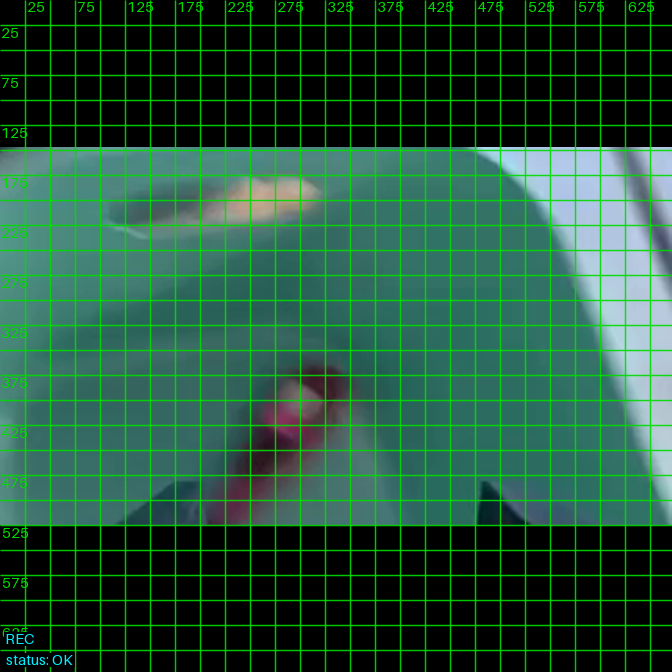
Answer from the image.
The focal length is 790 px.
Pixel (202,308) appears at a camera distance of 0.277 m.
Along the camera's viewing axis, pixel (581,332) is 0.239 m out.
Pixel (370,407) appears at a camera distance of 0.313 m.
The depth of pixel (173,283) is 0.251 m.
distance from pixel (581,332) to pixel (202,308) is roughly 0.126 m
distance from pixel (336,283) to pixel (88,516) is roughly 0.119 m
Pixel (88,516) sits 0.257 m from the camera.
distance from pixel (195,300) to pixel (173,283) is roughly 0.019 m
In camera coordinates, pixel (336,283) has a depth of 0.286 m.
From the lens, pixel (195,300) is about 0.269 m away.
